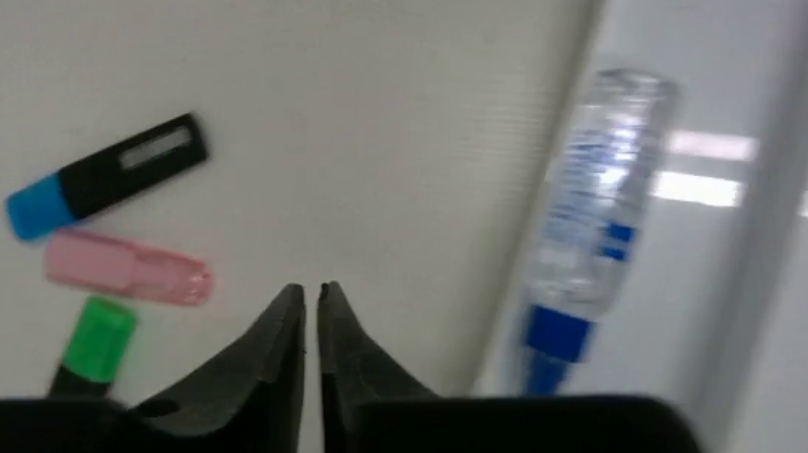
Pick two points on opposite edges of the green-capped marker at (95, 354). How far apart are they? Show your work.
True span ~ 2.4 cm
Opposite edges: (69, 344), (118, 363)
Span in the image = sqrt((118 - 69)**2 + (363 - 344)**2) = 53 px
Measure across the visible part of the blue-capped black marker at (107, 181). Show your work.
True span ~ 2.5 cm
Opposite edges: (95, 154), (117, 203)
Span in the image = sqrt((117 - 95)**2 + (203 - 154)**2) = 54 px
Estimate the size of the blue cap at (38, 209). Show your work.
True span ~ 2.5 cm
Opposite edges: (28, 186), (48, 233)
Span in the image = sqrt((48 - 28)**2 + (233 - 186)**2) = 51 px
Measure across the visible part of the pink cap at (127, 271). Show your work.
True span ~ 2.5 cm
Opposite edges: (123, 295), (134, 243)
Span in the image = sqrt((134 - 123)**2 + (295 - 243)**2) = 53 px
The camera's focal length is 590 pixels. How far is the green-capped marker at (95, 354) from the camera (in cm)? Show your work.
Depth = focal length * true span / span in the image = 590 * 2.4 / 53 = 26.7 cm
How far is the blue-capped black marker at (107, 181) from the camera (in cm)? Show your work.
Depth = focal length * true span / span in the image = 590 * 2.5 / 54 = 27.3 cm
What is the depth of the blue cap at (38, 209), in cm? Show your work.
Depth = focal length * true span / span in the image = 590 * 2.5 / 51 = 28.9 cm
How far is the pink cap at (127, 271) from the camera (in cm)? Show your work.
Depth = focal length * true span / span in the image = 590 * 2.5 / 53 = 27.8 cm
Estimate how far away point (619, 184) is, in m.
0.208
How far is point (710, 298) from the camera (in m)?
0.221
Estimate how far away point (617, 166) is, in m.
0.208
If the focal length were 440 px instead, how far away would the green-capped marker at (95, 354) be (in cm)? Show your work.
Depth = focal length * true span / span in the image = 440 * 2.4 / 53 = 19.9 cm
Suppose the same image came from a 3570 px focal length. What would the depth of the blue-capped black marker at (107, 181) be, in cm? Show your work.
Depth = focal length * true span / span in the image = 3570 * 2.5 / 54 = 165.3 cm
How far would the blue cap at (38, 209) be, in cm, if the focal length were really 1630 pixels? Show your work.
Depth = focal length * true span / span in the image = 1630 * 2.5 / 51 = 79.9 cm
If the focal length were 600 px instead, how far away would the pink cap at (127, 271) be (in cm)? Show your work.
Depth = focal length * true span / span in the image = 600 * 2.5 / 53 = 28.3 cm
